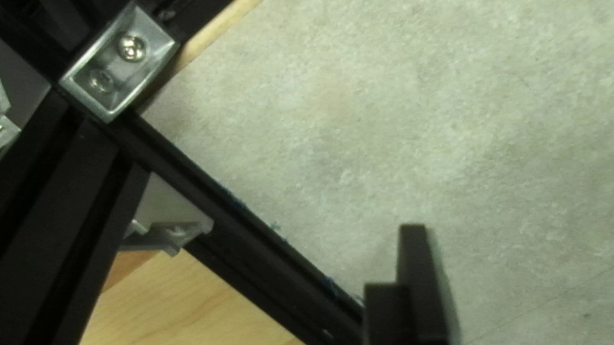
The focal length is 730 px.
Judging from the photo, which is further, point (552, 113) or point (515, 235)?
point (515, 235)

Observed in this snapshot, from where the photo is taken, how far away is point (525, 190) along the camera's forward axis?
266 mm

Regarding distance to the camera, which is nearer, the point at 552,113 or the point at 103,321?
the point at 552,113

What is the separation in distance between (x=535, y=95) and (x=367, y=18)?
0.06m

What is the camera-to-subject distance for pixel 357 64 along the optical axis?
24.1 centimetres

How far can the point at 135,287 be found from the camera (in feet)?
0.99

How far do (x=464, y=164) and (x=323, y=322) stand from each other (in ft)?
0.28

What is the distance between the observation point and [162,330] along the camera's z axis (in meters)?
0.32

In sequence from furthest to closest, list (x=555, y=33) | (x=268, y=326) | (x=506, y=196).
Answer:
(x=268, y=326)
(x=506, y=196)
(x=555, y=33)

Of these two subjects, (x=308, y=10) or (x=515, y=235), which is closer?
(x=308, y=10)

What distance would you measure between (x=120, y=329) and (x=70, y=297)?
13.7cm

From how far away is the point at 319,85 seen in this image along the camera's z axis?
24.5 cm

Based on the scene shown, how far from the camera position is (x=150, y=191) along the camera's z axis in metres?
0.24

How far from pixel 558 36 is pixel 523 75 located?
0.64 inches

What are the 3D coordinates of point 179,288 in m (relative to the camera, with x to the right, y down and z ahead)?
(-0.053, 0.048, 0.302)

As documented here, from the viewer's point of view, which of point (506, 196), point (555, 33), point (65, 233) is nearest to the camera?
point (65, 233)

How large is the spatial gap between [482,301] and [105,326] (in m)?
0.16

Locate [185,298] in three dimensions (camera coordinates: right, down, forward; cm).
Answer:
(-5.1, 5.3, 30.5)

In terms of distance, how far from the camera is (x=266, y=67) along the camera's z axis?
0.24 meters

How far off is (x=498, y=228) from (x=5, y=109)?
6.89 inches

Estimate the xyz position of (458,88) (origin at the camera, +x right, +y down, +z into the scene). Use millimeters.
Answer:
(51, -28, 244)

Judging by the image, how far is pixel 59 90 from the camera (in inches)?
8.97

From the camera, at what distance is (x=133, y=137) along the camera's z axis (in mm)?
243
